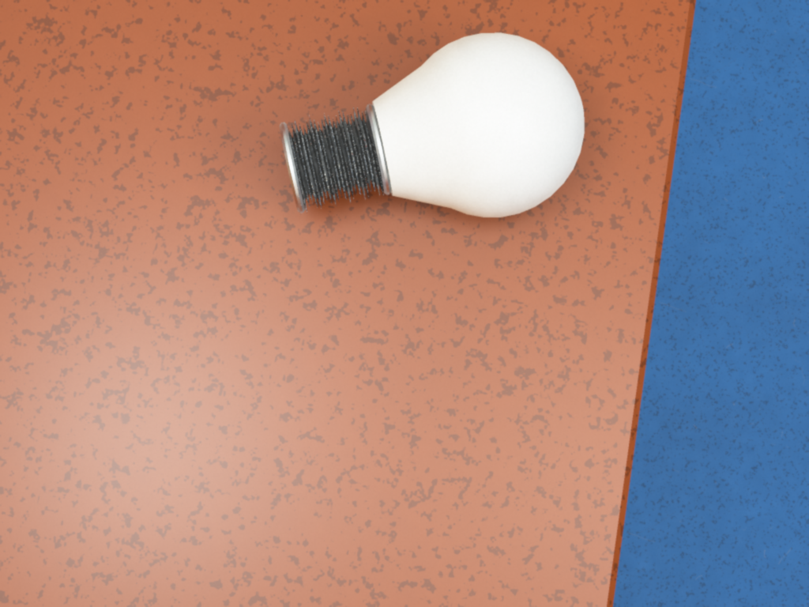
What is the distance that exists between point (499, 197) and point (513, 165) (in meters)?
0.011

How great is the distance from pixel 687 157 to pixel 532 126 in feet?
3.010

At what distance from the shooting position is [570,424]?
1.636 ft

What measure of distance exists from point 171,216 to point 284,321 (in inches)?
1.73

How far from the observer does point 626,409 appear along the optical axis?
1.638 feet

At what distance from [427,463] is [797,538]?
886mm

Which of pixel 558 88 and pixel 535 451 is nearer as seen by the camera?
pixel 558 88

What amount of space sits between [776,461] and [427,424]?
881 millimetres

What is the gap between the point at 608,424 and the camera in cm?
49.9

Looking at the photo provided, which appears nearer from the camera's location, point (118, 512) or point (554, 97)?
point (554, 97)

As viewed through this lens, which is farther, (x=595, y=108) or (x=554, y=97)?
(x=595, y=108)

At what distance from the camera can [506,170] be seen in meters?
0.462

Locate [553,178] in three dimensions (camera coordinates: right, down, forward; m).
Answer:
(0.039, -0.033, 0.470)

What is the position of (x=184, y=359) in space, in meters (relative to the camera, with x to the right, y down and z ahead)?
(-0.062, 0.016, 0.500)

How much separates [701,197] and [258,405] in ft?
2.959

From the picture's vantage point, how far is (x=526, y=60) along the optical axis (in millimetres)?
464

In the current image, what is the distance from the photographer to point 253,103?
19.99 inches

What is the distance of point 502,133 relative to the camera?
458mm

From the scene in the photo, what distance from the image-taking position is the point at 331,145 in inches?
18.53

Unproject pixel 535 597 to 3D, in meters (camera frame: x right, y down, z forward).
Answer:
(0.036, 0.082, 0.493)

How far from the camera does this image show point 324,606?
49.3cm
